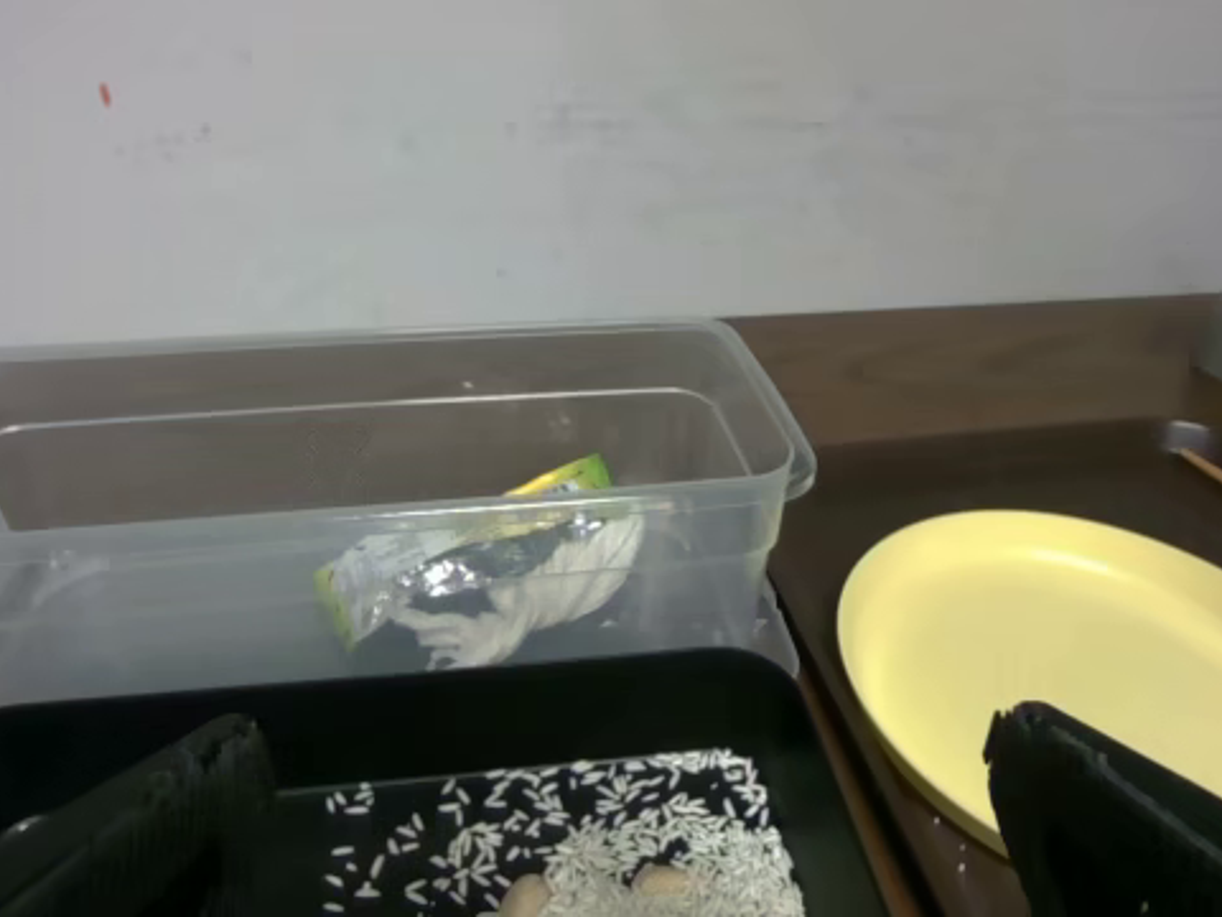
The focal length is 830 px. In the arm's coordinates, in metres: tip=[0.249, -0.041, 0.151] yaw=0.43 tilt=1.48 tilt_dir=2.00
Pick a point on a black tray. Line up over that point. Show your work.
Black tray: at (395, 734)
Where the gripper would land: below the image
Gap right in the image ≈ -0.067 m
Gap up in the image ≈ 0.117 m
Image right, in the arm's axes = (cos(yaw), sin(yaw)) = (cos(0.43), sin(0.43)) = (0.909, 0.417)
Image up, in the arm's axes = (-sin(yaw), cos(yaw)) = (-0.417, 0.909)
Move = gap right · image right + gap up · image up = -0.067 · (0.909, 0.417) + 0.117 · (-0.417, 0.909) = (-0.110, 0.078) m
Target = tip + move = (0.249, -0.041) + (-0.110, 0.078) = (0.139, 0.037) m
Distance to move = √((-0.110)² + 0.078²) = 0.135 m
Lined up already (within 0.02 m)? 0.135 ≥ 0.02, so no
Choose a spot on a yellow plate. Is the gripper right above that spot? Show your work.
Yellow plate: at (1006, 607)
Where the gripper would land: below the image
Gap right in the image ≈ 0.167 m
Gap up in the image ≈ 0.201 m
Image right, in the arm's axes = (cos(yaw), sin(yaw)) = (cos(0.43), sin(0.43)) = (0.909, 0.417)
Image up, in the arm's axes = (-sin(yaw), cos(yaw)) = (-0.417, 0.909)
Move = gap right · image right + gap up · image up = 0.167 · (0.909, 0.417) + 0.201 · (-0.417, 0.909) = (0.068, 0.252) m
Target = tip + move = (0.249, -0.041) + (0.068, 0.252) = (0.317, 0.211) m
Distance to move = √(0.068² + 0.252²) = 0.261 m
Lined up (within 0.02 m)? 0.261 ≥ 0.02, so no
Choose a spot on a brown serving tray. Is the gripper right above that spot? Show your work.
Brown serving tray: at (1095, 472)
Where the gripper would land: below the image
Gap right in the image ≈ 0.256 m
Gap up in the image ≈ 0.306 m
Image right, in the arm's axes = (cos(yaw), sin(yaw)) = (cos(0.43), sin(0.43)) = (0.909, 0.417)
Image up, in the arm's axes = (-sin(yaw), cos(yaw)) = (-0.417, 0.909)
Move = gap right · image right + gap up · image up = 0.256 · (0.909, 0.417) + 0.306 · (-0.417, 0.909) = (0.105, 0.385) m
Target = tip + move = (0.249, -0.041) + (0.105, 0.385) = (0.354, 0.344) m
Distance to move = √(0.105² + 0.385²) = 0.399 m
Lined up (within 0.02 m)? 0.399 ≥ 0.02, so no
